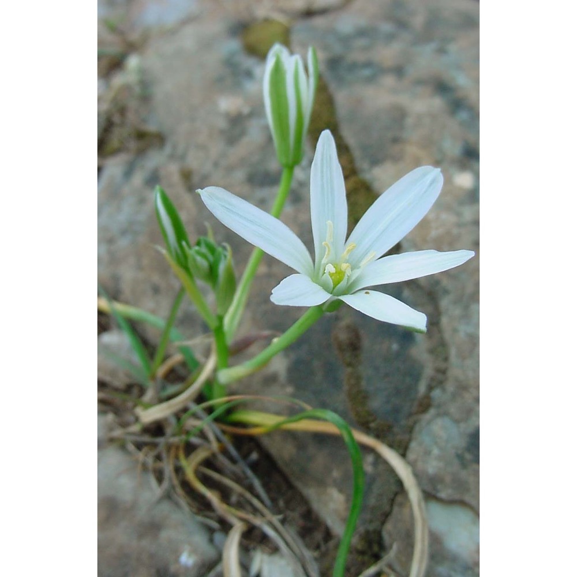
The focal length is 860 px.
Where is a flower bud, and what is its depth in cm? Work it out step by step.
Location: (289, 101)
Edges: (287, 49), (288, 165)
Size in the image = √((288 - 287)² + (165 - 49)²) = 116 px
True size ≈ 1.8 cm
Depth = focal length · true size / size in the image = 860 · 1.8 / 116 = 13.3 cm
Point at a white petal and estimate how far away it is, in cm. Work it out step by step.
Location: (328, 197)
Edges: (318, 265), (325, 130)
Size in the image = √((325 - 318)² + (265 - 130)²) = 135 px
True size ≈ 1.8 cm
Depth = focal length · true size / size in the image = 860 · 1.8 / 135 = 11.5 cm
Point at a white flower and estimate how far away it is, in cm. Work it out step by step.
Location: (338, 250)
Edges: (207, 206), (470, 257)
Size in the image = √((470 - 207)² + (257 - 206)²) = 268 px
True size ≈ 3.6 cm
Depth = focal length · true size / size in the image = 860 · 3.6 / 268 = 11.6 cm
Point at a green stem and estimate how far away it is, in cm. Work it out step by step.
Location: (254, 263)
Edges: (228, 339), (292, 166)
Size in the image = √((292 - 228)² + (339 - 166)²) = 184 px
True size ≈ 2.9 cm
Depth = focal length · true size / size in the image = 860 · 2.9 / 184 = 13.6 cm
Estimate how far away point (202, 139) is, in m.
0.17
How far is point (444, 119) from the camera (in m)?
0.16
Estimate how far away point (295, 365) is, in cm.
14.2
